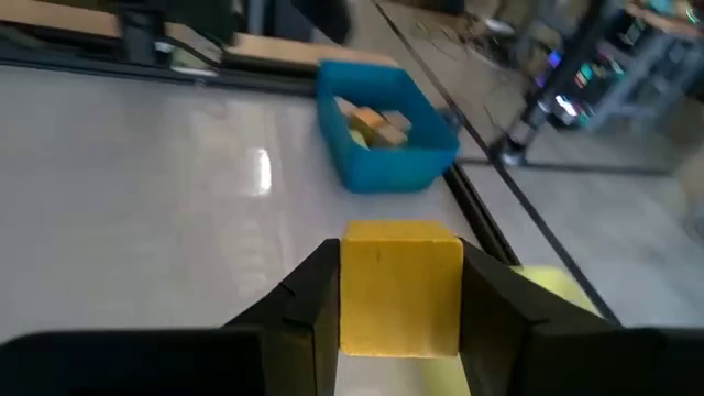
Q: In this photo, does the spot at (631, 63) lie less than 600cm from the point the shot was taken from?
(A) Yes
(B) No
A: A
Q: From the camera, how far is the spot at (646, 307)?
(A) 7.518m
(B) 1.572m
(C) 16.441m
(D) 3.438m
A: B
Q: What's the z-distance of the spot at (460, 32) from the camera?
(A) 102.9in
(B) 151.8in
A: B
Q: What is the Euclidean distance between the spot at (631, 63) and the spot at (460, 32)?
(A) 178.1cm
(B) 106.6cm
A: A
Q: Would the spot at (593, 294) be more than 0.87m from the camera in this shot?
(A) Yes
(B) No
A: A
